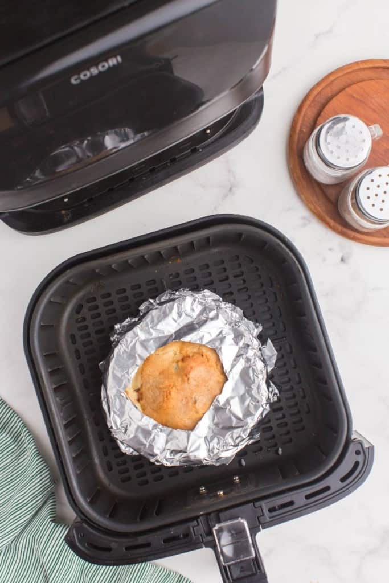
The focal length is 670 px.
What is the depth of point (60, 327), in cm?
59.4
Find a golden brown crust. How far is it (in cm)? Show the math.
Location: (177, 384)
Endpoints: (139, 407), (218, 358)
Span in pixels = √((218 - 139)² + (407 - 358)²) = 93 px
Actual span ≈ 7.8 cm
Depth = focal length × actual span / span in pixels = 670 × 7.8 / 93 = 56.2 cm
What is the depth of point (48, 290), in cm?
54.3
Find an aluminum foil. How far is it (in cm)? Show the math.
Location: (222, 410)
Endpoints: (173, 464), (207, 291)
Span in pixels = √((207 - 173)² + (464 - 291)²) = 176 px
Actual span ≈ 14.8 cm
Depth = focal length × actual span / span in pixels = 670 × 14.8 / 176 = 56.3 cm
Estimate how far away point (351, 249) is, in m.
0.607
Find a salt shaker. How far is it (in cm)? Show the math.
Location: (339, 148)
Endpoints: (310, 172), (377, 123)
Span in pixels = √((377 - 310)² + (172 - 123)²) = 83 px
Actual span ≈ 7.0 cm
Depth = focal length × actual span / span in pixels = 670 × 7.0 / 83 = 56.5 cm
